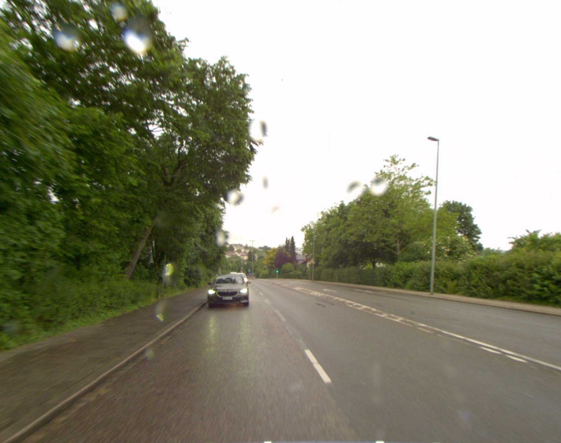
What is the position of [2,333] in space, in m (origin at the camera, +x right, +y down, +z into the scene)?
(-4.94, 1.97, 5.46)

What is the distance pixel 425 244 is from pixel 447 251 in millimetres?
2195

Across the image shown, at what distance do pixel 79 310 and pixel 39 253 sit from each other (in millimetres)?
2555

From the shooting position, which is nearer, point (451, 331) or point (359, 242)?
point (451, 331)

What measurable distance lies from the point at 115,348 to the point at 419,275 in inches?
972

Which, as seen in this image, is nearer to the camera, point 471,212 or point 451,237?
point 451,237

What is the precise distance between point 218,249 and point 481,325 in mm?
29723

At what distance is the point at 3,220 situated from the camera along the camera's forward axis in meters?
5.05

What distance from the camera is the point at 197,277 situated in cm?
2956

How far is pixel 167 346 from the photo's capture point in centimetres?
723

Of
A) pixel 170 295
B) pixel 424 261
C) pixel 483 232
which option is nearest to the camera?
pixel 170 295

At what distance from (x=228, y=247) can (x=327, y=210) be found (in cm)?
2605

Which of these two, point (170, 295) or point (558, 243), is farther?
point (558, 243)

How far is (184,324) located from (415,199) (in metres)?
27.6

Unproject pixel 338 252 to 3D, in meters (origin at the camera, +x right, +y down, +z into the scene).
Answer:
(8.31, 4.66, 47.98)

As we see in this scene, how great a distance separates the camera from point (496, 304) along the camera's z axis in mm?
16387

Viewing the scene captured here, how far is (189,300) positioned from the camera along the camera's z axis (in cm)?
1753

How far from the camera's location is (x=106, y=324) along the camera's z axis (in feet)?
29.8

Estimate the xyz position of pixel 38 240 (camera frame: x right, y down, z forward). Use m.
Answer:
(-4.50, 0.36, 6.02)

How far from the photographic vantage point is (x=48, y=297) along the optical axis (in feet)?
23.3

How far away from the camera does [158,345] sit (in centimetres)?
725

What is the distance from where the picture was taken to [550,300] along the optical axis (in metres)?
15.2

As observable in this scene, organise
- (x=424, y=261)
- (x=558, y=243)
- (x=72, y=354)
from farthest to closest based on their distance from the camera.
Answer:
(x=424, y=261) > (x=558, y=243) > (x=72, y=354)
